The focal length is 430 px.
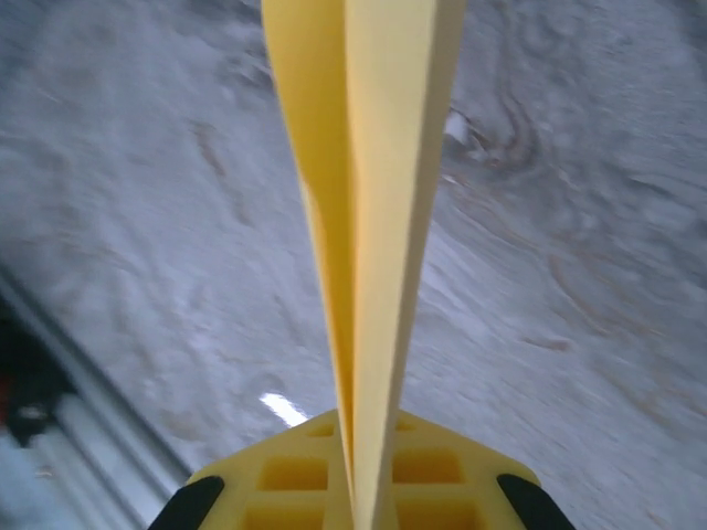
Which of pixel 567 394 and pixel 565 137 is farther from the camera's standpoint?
pixel 565 137

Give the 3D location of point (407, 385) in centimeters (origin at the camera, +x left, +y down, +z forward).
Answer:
(-3.1, 7.2, 25.9)

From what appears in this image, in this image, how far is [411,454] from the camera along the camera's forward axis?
0.231ft

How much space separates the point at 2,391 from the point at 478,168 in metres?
0.446

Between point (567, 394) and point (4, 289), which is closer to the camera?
point (567, 394)

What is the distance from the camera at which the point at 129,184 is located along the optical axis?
15.55 inches

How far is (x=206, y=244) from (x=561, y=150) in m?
0.263

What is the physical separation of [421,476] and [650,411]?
197mm

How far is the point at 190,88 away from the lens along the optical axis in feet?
1.285

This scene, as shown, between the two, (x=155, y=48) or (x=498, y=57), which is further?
(x=155, y=48)

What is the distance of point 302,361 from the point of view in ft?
0.949

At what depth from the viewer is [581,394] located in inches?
8.81

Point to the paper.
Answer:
[371, 198]

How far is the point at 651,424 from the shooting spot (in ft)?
0.688

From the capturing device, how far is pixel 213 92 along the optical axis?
379 mm

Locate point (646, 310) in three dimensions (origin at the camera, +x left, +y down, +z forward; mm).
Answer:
(-151, 23, 221)

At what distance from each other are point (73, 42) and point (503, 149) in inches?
19.68

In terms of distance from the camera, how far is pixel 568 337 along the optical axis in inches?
9.13
